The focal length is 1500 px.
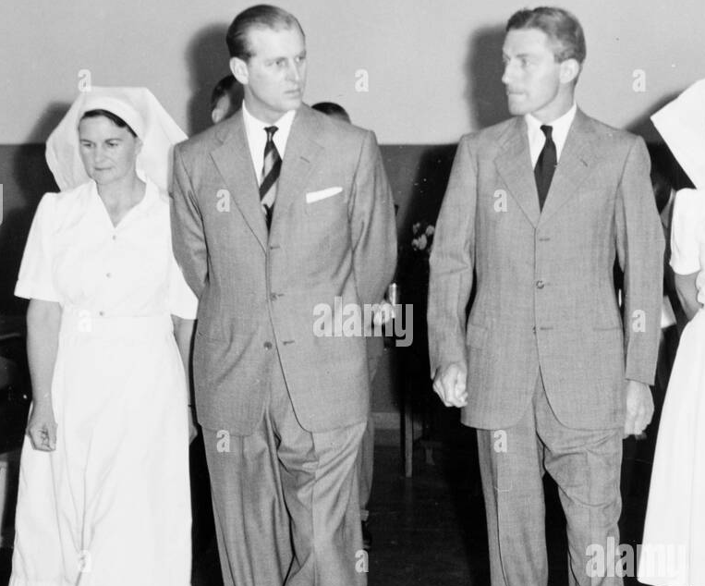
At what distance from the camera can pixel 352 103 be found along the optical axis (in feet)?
30.7

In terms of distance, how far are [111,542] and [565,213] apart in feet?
4.93

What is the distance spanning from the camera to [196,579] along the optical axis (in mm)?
5914

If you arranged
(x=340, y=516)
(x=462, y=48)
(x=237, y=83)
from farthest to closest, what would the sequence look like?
(x=462, y=48) > (x=237, y=83) > (x=340, y=516)

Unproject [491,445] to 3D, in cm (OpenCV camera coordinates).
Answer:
(37, 41, 405)

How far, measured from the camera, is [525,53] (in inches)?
155

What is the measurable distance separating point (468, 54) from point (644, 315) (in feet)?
17.9

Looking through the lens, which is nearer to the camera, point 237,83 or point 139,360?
point 139,360

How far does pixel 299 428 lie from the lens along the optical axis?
3.88 meters

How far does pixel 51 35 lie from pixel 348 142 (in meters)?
6.21

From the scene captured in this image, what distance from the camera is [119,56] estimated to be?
959 cm

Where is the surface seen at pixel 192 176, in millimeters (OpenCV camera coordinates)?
(-424, -309, 4007)

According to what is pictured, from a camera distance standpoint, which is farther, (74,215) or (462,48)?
(462,48)

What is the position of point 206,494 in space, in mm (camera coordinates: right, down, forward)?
(-552, 760, 5662)

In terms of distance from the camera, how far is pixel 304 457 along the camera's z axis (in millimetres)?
3889

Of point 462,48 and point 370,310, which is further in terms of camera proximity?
point 462,48

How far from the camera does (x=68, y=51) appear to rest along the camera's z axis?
9.69 metres

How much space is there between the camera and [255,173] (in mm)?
3935

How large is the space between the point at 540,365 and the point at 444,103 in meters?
5.46

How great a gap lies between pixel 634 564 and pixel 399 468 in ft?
8.48

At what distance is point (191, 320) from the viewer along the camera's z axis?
167 inches

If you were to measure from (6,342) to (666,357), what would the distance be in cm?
291

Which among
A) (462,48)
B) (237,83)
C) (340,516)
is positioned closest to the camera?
(340,516)
